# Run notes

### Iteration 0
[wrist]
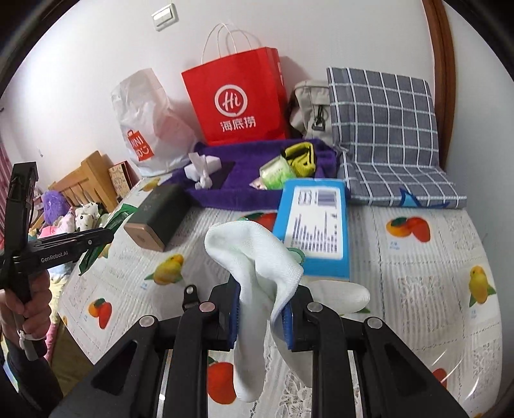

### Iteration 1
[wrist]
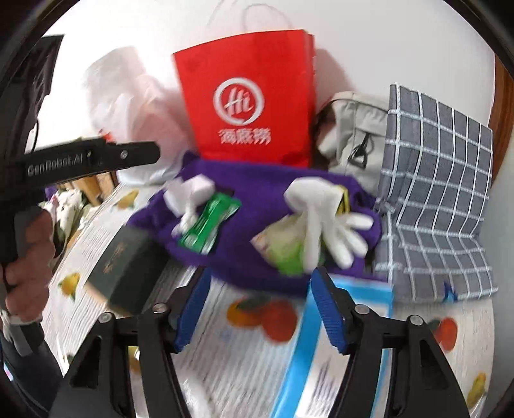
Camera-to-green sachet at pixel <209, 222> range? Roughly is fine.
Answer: About 30 centimetres
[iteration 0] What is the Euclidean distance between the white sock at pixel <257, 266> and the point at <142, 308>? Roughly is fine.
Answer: About 26 centimetres
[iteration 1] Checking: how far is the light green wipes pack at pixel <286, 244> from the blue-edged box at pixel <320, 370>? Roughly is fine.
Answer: About 15 centimetres
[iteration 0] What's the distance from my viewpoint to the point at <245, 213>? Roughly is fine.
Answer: About 35 centimetres
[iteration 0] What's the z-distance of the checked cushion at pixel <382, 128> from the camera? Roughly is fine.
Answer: About 32 centimetres
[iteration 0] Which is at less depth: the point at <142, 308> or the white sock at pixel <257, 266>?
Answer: The white sock at pixel <257, 266>
